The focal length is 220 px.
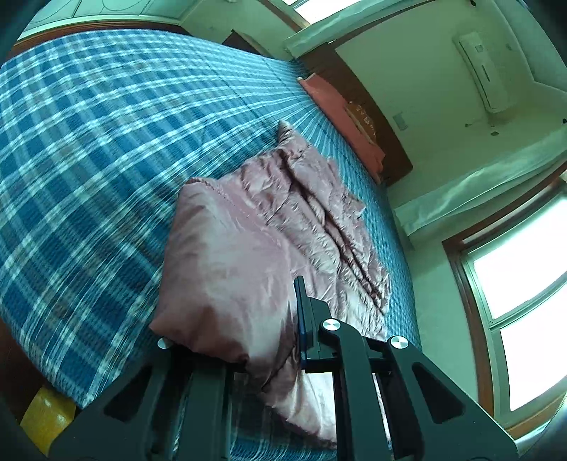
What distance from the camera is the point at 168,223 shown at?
0.192 m

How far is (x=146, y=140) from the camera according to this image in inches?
7.81

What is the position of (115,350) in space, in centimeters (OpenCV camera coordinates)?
(-12.2, 8.5, 10.7)

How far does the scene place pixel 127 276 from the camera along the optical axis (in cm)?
14.0

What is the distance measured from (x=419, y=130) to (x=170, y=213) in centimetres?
244.7

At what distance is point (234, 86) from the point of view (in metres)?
0.434

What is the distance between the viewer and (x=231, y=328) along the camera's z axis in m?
0.069

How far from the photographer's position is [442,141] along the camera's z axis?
1758 millimetres

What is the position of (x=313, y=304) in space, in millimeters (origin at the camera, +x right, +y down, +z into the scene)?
(14, 35, 103)

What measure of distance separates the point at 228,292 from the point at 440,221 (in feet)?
5.080

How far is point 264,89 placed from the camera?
59.8 centimetres

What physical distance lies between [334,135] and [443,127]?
5.178 feet

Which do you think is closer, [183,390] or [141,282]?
[183,390]

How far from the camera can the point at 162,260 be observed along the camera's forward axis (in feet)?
0.568

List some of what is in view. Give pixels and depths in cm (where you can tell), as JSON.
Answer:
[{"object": "dark wooden headboard", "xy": [387, 141], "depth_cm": 188.6}, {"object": "pink satin quilted garment", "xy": [284, 227]}, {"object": "window", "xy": [525, 298]}, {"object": "blue plaid bedspread", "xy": [89, 149]}, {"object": "air conditioner", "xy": [482, 71]}, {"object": "orange-red pillow", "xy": [340, 117], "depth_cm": 145.8}]

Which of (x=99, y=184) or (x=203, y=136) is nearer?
(x=99, y=184)

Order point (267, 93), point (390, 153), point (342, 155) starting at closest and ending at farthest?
point (267, 93) → point (342, 155) → point (390, 153)

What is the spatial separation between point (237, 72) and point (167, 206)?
53.4 cm
